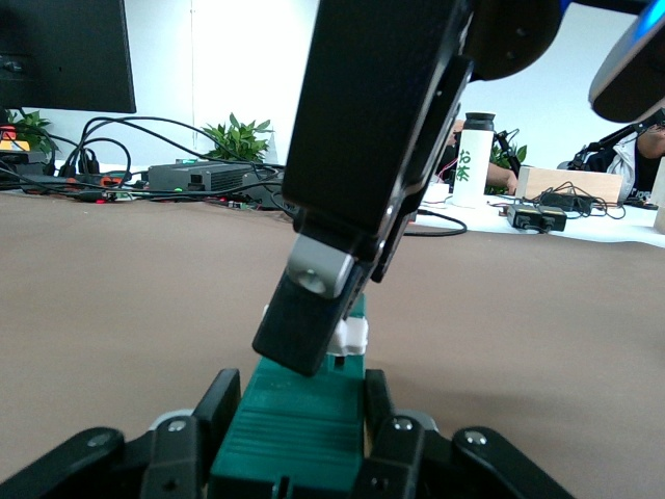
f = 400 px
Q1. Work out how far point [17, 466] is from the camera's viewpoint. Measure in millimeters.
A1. 145

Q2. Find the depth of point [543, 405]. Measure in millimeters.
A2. 201

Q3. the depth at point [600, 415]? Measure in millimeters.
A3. 196

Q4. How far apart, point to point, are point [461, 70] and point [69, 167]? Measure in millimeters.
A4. 830

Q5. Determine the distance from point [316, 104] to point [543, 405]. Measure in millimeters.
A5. 187

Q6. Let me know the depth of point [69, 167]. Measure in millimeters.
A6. 744

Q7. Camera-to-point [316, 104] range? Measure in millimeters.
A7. 100

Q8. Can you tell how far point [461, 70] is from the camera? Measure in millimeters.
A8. 116

